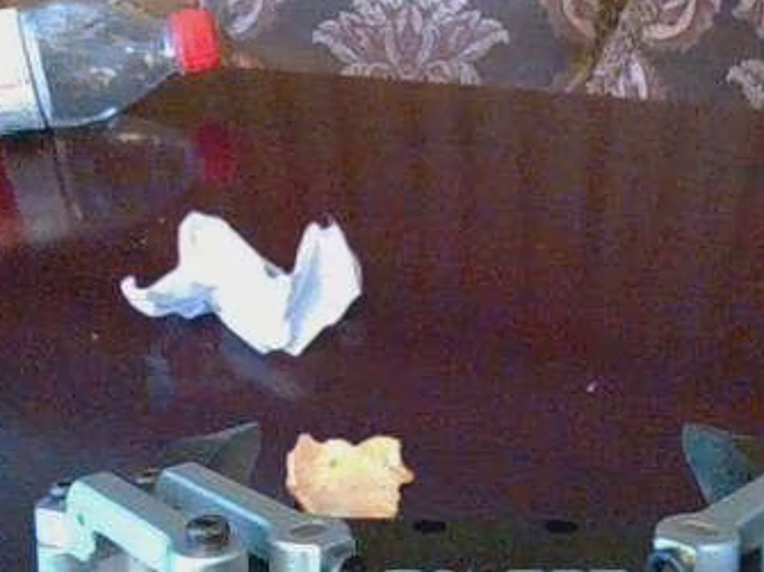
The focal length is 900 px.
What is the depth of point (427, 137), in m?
0.429
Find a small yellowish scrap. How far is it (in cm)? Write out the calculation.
Pixel: (340, 479)
Endpoints: (288, 475), (411, 478)
Size in pixels = sqrt((411 - 288)^2 + (478 - 475)^2) = 123 px
True size ≈ 3.3 cm
Distance from the camera = focal length * true size / size in pixels = 900 * 3.3 / 123 = 24.1 cm
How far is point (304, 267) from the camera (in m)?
0.301
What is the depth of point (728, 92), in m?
1.267
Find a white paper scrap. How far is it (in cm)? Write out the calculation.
Pixel: (274, 308)
Endpoints: (163, 277), (359, 291)
Size in pixels = sqrt((359 - 163)^2 + (291 - 277)^2) = 196 px
True size ≈ 6.6 cm
Distance from the camera = focal length * true size / size in pixels = 900 * 6.6 / 196 = 30.3 cm
